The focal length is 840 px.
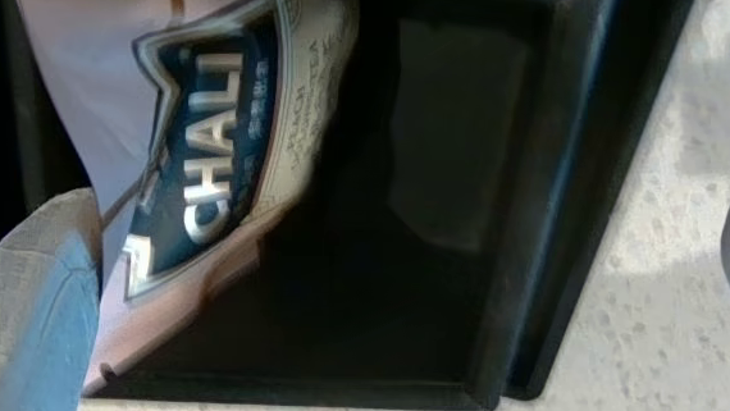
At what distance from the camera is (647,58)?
175 millimetres

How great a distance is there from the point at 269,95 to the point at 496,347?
0.195ft

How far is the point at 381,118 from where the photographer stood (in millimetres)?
196

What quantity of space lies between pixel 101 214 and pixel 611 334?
0.152 m

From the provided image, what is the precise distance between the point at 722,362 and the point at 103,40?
18.6 centimetres

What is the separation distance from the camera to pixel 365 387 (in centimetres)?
15.4

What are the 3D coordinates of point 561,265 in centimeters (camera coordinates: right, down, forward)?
(4.7, 1.5, 20.1)

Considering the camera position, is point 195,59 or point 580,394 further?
point 580,394

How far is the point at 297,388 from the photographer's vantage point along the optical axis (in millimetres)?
154

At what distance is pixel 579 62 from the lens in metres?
0.122

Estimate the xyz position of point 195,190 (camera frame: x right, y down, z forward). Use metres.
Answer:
(-0.027, -0.002, 0.133)

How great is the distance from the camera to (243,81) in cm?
12.6

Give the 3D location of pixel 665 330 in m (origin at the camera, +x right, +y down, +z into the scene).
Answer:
(0.081, 0.034, 0.227)

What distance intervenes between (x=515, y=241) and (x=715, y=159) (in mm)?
84

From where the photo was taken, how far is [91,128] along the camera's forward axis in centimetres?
12.4

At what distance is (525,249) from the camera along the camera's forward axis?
13.8 cm

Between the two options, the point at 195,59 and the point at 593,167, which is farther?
the point at 593,167

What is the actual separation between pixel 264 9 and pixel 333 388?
0.071 m

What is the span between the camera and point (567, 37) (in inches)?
4.77

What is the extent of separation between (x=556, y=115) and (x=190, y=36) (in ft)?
0.180
